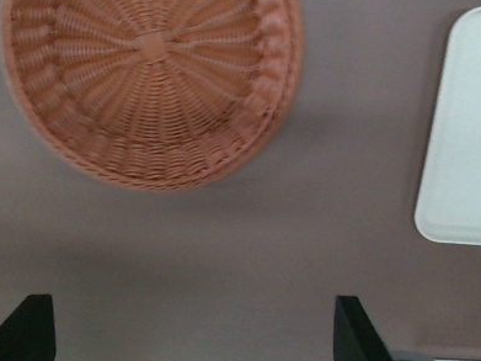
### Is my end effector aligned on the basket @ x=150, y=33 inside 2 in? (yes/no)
No

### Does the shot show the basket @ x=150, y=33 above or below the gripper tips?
Above

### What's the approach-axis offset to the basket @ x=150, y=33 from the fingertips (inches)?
13.8

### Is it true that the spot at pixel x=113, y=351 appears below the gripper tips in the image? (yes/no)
Yes

